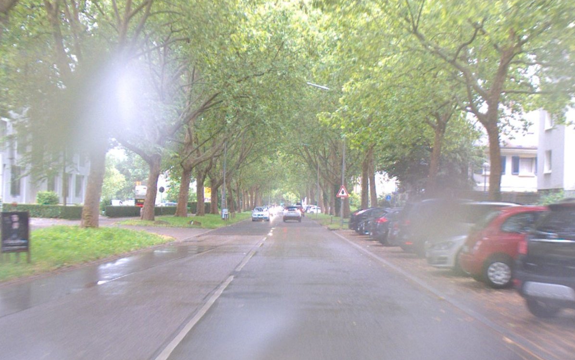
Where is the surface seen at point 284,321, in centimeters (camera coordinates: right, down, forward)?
(-4, 189, 1082)

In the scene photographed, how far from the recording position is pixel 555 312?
1054cm

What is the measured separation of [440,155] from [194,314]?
43.7 m

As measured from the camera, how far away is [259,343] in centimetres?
895

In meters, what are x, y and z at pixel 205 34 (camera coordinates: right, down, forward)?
(-3.70, -6.28, 35.61)

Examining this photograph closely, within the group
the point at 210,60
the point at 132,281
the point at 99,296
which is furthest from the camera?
the point at 210,60

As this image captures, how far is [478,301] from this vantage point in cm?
1283

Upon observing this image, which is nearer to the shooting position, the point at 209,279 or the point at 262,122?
the point at 209,279

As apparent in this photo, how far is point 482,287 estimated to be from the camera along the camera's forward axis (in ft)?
50.0

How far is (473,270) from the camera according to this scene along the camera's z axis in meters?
14.9

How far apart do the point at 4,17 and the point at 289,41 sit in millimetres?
23581

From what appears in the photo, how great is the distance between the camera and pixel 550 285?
32.3 ft

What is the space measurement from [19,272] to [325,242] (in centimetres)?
3540

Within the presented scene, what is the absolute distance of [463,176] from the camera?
62254 mm

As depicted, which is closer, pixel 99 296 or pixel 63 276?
pixel 99 296

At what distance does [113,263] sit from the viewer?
74.7ft

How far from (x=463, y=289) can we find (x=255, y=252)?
1322cm

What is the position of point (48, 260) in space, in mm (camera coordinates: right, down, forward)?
(-6045, 1952, 19868)

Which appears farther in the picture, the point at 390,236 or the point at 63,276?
the point at 390,236

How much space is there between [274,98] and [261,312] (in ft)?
120

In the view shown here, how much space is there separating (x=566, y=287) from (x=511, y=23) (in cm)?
1102

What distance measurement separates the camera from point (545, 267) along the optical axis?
9.86 m

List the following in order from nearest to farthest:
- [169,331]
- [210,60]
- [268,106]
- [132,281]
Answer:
1. [169,331]
2. [132,281]
3. [210,60]
4. [268,106]
